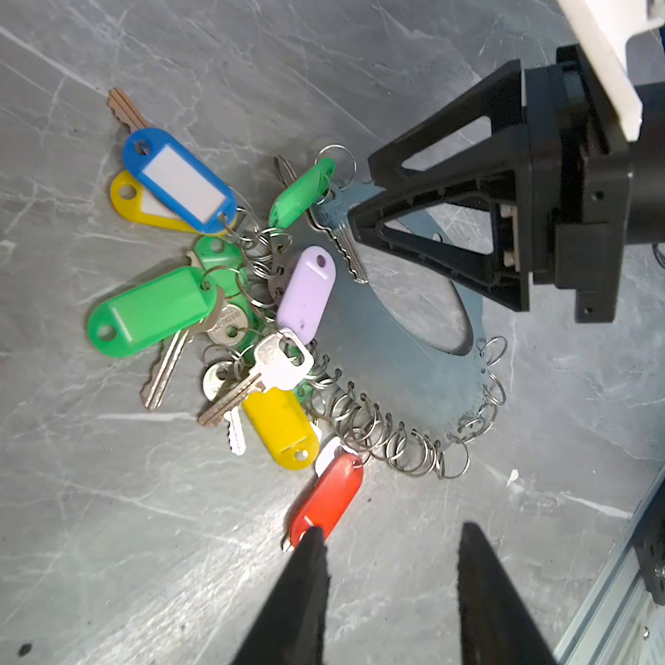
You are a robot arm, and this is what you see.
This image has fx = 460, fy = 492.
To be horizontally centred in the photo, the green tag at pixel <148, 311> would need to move right.
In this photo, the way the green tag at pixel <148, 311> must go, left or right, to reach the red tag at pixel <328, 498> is right.
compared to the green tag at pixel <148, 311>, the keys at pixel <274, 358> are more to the right in this shot.
